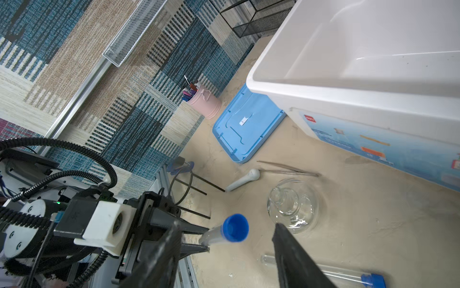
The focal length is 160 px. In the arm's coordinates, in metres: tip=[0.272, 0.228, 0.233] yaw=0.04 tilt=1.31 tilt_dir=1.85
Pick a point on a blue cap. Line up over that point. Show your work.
Blue cap: pixel (235, 226)
Going straight down, the gripper lands at: (236, 238)
Error right in the image ≈ 0.000 m
Error up in the image ≈ 0.007 m
Image right, in the arm's axes = (cos(yaw), sin(yaw)) = (cos(0.04), sin(0.04)) = (0.999, 0.040)
Image up, in the arm's axes = (-sin(yaw), cos(yaw)) = (-0.040, 0.999)
Move = error right * image right + error up * image up = 0.000 * (0.999, 0.040) + 0.007 * (-0.040, 0.999) = (0.000, 0.007) m
Target = tip + move = (0.272, 0.228) + (0.000, 0.007) = (0.272, 0.235) m
Length of the move = sqrt(0.000^2 + 0.007^2) = 0.007 m
Lined up before the move (within 0.02 m)? 0.007 < 0.02, so yes
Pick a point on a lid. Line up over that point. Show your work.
Lid: pixel (251, 117)
Going straight down, the gripper lands at: (236, 238)
Error right in the image ≈ -0.076 m, after correcting for the viewing angle (in raw pixels, the point is right of the landing spot)
Error up in the image ≈ 0.356 m
Image right, in the arm's axes = (cos(yaw), sin(yaw)) = (cos(0.04), sin(0.04)) = (0.999, 0.040)
Image up, in the arm's axes = (-sin(yaw), cos(yaw)) = (-0.040, 0.999)
Move = error right * image right + error up * image up = -0.076 * (0.999, 0.040) + 0.356 * (-0.040, 0.999) = (-0.090, 0.353) m
Target = tip + move = (0.272, 0.228) + (-0.090, 0.353) = (0.182, 0.581) m
Length of the move = sqrt((-0.090)^2 + 0.353^2) = 0.364 m
Lined up before the move (within 0.02 m)? 0.364 >= 0.02, so no
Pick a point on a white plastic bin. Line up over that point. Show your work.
White plastic bin: pixel (357, 66)
Going straight down, the gripper lands at: (236, 238)
Error right in the image ≈ 0.175 m
Error up in the image ≈ 0.295 m
Image right, in the arm's axes = (cos(yaw), sin(yaw)) = (cos(0.04), sin(0.04)) = (0.999, 0.040)
Image up, in the arm's axes = (-sin(yaw), cos(yaw)) = (-0.040, 0.999)
Move = error right * image right + error up * image up = 0.175 * (0.999, 0.040) + 0.295 * (-0.040, 0.999) = (0.163, 0.302) m
Target = tip + move = (0.272, 0.228) + (0.163, 0.302) = (0.435, 0.530) m
Length of the move = sqrt(0.163^2 + 0.302^2) = 0.343 m
Lined up before the move (within 0.02 m)? 0.343 >= 0.02, so no
